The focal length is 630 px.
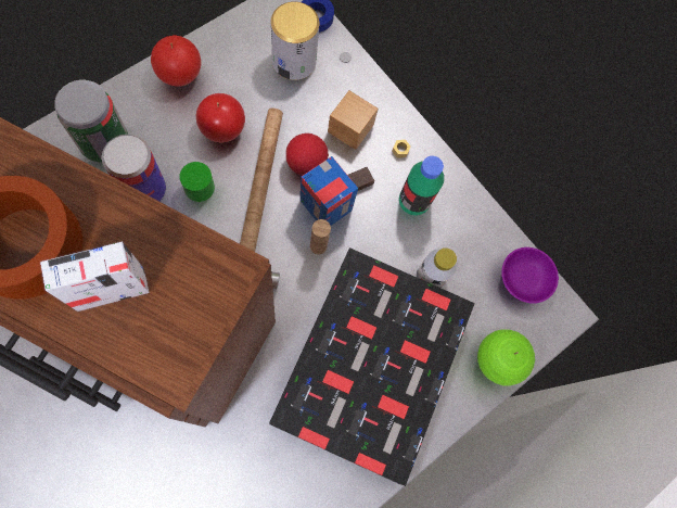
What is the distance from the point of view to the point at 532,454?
0.990 metres

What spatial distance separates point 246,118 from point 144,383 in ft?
1.820

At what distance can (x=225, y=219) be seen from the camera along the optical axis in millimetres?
978

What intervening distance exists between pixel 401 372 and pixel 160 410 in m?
0.378

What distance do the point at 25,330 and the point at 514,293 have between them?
0.674 metres

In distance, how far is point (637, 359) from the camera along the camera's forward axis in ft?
6.367

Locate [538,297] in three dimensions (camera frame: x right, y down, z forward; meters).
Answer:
(0.305, 0.067, 0.966)

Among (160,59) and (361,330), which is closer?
(361,330)

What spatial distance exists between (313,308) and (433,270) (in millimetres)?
189

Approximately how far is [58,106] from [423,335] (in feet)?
1.972

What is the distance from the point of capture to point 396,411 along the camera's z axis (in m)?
0.860

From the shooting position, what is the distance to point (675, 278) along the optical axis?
2029mm

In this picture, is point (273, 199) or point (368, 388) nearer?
point (368, 388)

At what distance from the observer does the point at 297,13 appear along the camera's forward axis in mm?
968

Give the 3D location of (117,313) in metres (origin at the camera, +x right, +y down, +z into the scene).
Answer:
(-0.213, 0.057, 0.612)

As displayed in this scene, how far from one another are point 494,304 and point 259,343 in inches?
14.31

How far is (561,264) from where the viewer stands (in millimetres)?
2011

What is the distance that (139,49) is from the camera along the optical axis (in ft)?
6.933

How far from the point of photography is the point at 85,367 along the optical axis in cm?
60.4

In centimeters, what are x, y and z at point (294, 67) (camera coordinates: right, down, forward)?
(-7.1, -29.9, 102.0)
